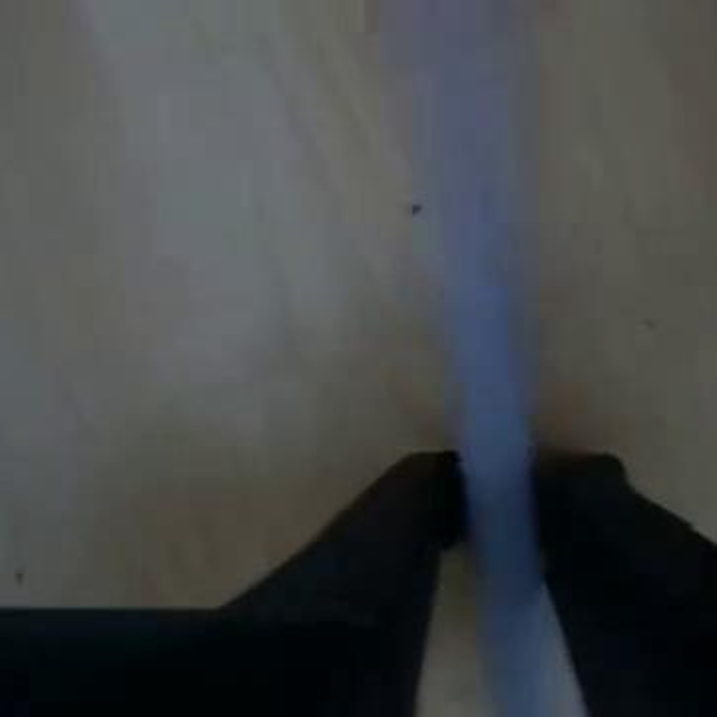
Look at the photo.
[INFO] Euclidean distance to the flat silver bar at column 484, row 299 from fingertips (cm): 3.5
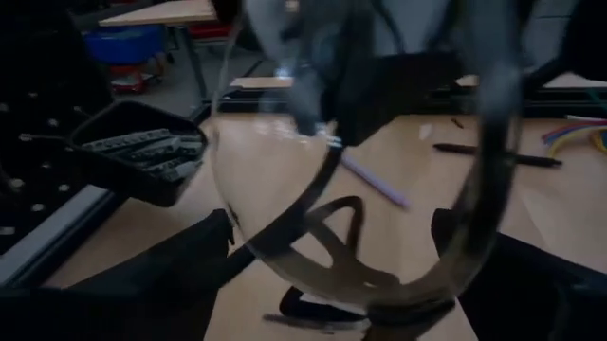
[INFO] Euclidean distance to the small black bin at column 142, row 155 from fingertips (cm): 26.9
